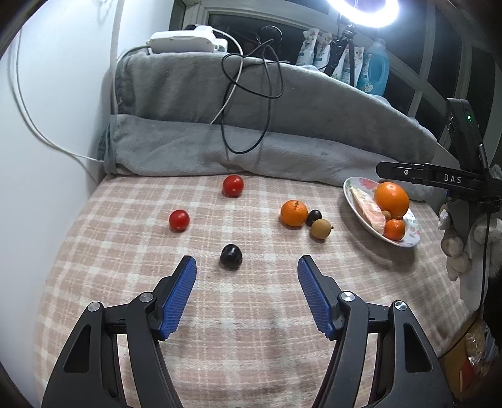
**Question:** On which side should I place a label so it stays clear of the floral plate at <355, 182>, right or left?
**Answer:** left

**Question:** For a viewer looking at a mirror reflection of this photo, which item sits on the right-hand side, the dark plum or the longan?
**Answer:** the dark plum

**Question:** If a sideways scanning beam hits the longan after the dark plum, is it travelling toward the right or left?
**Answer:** right

